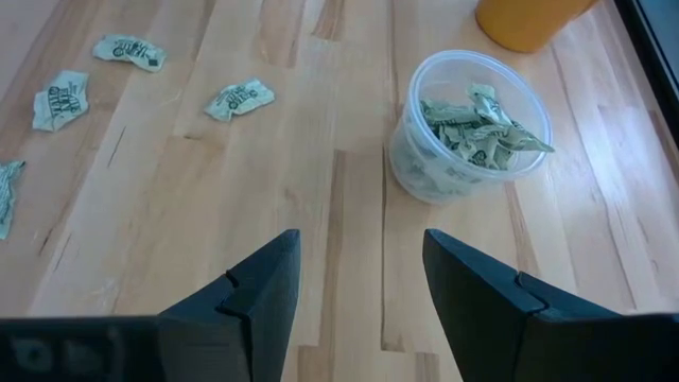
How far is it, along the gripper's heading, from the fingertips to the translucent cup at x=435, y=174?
The translucent cup at x=435, y=174 is 5.3 in ahead.
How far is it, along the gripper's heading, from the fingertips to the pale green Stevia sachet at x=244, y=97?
The pale green Stevia sachet at x=244, y=97 is 8.1 in ahead.
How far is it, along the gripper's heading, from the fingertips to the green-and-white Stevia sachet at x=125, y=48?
The green-and-white Stevia sachet at x=125, y=48 is 8.4 in ahead.
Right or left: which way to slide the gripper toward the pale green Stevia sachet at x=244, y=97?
Looks like left.
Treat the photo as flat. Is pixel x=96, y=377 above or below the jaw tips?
Pixel x=96, y=377 appears below the jaw tips in the photo.
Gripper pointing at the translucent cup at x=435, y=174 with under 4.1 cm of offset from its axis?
Nope
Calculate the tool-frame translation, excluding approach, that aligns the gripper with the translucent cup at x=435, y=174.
To center the translucent cup at x=435, y=174 on the tool axis, the gripper moves 2.3 in right and 0.8 in down.
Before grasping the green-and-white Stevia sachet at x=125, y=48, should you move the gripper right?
Nope
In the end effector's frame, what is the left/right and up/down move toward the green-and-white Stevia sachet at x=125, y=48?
The sideways and vertical offset from the gripper's axis to the green-and-white Stevia sachet at x=125, y=48 is 7.4 in left and 2.5 in up.
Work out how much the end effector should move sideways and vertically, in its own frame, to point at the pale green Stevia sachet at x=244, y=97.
The sideways and vertical offset from the gripper's axis to the pale green Stevia sachet at x=244, y=97 is 3.5 in left and 1.0 in up.
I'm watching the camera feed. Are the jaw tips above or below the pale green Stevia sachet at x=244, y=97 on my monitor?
In the picture, the jaw tips are below the pale green Stevia sachet at x=244, y=97.
